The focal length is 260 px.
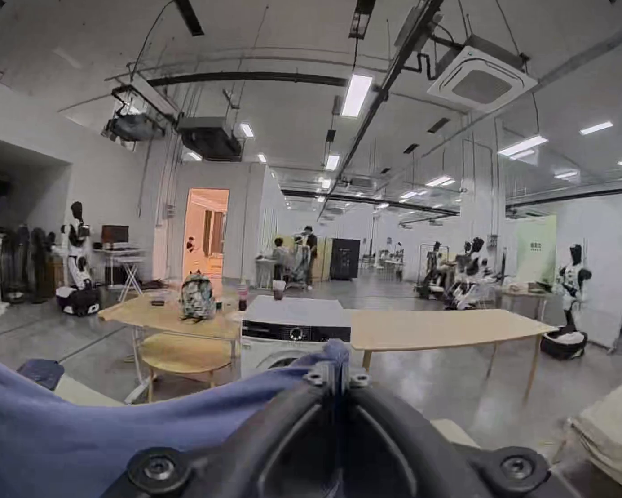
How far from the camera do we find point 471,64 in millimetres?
1878

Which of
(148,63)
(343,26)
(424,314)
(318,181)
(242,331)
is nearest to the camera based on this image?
(242,331)

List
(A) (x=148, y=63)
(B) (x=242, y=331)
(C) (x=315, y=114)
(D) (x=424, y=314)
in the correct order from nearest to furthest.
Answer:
(B) (x=242, y=331) → (D) (x=424, y=314) → (A) (x=148, y=63) → (C) (x=315, y=114)

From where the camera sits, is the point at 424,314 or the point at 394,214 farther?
the point at 394,214

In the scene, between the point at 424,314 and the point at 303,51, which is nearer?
the point at 424,314

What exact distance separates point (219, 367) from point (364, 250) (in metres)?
6.777

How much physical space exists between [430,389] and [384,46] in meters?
5.785

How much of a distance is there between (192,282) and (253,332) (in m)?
0.575

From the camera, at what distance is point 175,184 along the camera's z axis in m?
5.941

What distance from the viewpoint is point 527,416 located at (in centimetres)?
127.0

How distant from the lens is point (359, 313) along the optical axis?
6.377 ft

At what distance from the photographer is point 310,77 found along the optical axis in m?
3.391

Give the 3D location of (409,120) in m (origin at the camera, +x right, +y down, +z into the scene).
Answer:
(2.902, -3.921, 6.732)

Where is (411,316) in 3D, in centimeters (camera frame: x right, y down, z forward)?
(79.5, 54.4, 189.0)

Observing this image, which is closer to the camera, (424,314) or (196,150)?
(424,314)

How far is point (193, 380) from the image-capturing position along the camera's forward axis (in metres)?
1.839

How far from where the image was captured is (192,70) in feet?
15.900

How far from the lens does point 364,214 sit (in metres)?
7.855

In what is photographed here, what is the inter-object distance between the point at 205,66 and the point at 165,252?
458.0cm

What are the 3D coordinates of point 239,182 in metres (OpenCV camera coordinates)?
(-1.817, -1.660, 6.180)

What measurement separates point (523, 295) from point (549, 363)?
134.7 centimetres

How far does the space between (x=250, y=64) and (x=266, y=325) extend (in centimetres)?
585.4

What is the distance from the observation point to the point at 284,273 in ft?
20.178
